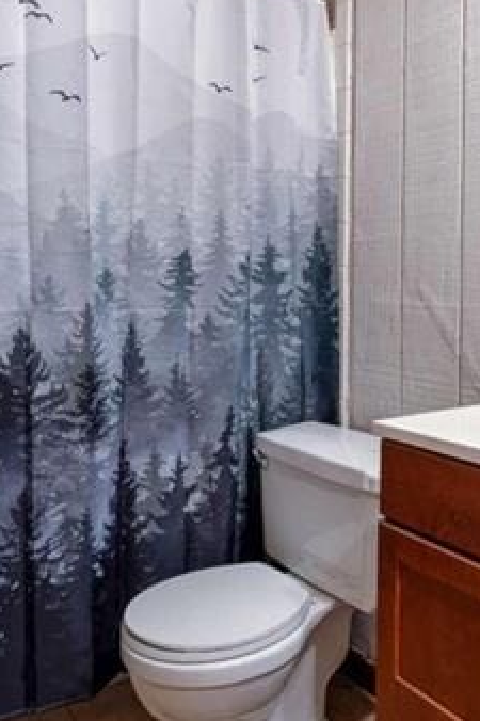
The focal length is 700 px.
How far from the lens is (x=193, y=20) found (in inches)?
66.2

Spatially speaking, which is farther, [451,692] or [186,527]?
[186,527]

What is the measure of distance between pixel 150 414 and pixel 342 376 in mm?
533

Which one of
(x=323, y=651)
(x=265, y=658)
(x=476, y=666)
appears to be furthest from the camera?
(x=323, y=651)

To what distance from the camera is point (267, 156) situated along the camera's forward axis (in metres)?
1.82

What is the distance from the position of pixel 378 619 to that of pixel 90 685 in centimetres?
95

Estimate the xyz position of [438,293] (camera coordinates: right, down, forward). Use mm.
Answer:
(462, -161, 1566)

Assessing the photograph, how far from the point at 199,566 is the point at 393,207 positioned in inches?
40.9

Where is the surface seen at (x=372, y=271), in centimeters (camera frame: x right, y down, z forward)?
(35, -24, 178)

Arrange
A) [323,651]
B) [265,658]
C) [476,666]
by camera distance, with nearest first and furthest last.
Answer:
[476,666]
[265,658]
[323,651]

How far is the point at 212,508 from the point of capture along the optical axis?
1.86 m

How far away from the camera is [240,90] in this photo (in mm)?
1747

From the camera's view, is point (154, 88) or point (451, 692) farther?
point (154, 88)

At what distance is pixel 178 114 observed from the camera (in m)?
1.69

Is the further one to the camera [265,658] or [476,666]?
[265,658]

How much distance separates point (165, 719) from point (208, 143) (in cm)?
127

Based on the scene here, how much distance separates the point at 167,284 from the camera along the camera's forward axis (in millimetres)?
1729

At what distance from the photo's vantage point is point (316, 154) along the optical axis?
6.09ft

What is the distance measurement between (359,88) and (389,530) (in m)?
1.21

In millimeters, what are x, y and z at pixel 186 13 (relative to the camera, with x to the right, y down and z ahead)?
(-132, -873, 1673)

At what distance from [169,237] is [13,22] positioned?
1.92ft

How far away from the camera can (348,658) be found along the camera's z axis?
192 cm

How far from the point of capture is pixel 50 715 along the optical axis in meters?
1.83
